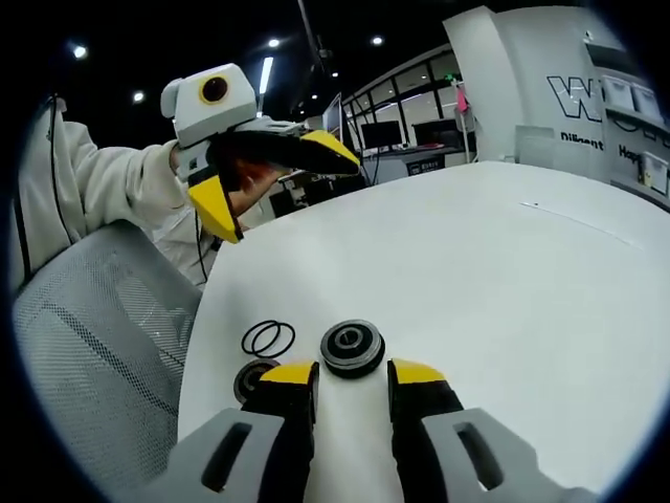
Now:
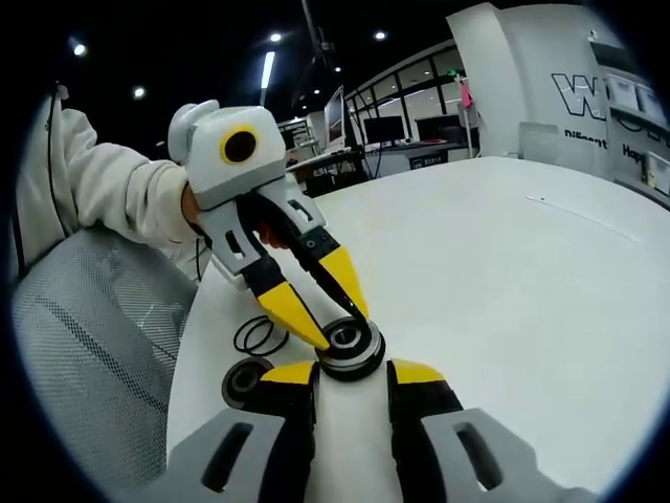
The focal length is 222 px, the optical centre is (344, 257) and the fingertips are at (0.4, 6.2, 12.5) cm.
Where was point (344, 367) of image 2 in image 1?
[346, 366]
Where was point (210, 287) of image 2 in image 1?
[216, 290]
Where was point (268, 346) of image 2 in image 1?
[276, 348]
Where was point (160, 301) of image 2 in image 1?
[165, 305]
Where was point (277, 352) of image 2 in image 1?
[285, 354]
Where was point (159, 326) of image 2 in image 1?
[165, 330]
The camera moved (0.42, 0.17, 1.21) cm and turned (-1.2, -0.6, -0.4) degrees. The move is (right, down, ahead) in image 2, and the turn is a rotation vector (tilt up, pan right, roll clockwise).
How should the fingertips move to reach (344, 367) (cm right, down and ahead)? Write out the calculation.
Same point in image 1: (346, 366)
Lens distortion: small
Without the rotation = (346, 366) rotated by (1.2, 0.6, 0.4) degrees = (348, 360)
Shift in y = 360 - 367 = -7 px, too small to triangulate
Depth ≈ 11.2 cm
Right of the camera ≈ 0.0 cm
Down from the camera ≈ 6.1 cm
From the fingertips = (right, down, depth) - fingertips = (0.0, 6.1, 11.2) - (0.4, 6.2, 12.5) = (-0.4, -0.1, -1.3) cm
Between the fingers? yes
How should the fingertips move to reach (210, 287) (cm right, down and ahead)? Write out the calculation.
Same point in image 1: (216, 290)
Lens distortion: too large to triangulate
Depth ≈ 27.6 cm
Right of the camera ≈ -19.2 cm
Down from the camera ≈ 4.4 cm
From the fingertips = (right, down, depth) - fingertips = (-19.2, 4.4, 27.6) - (0.4, 6.2, 12.5) = (-19.6, -1.8, 15.1) cm
Between the fingers? no
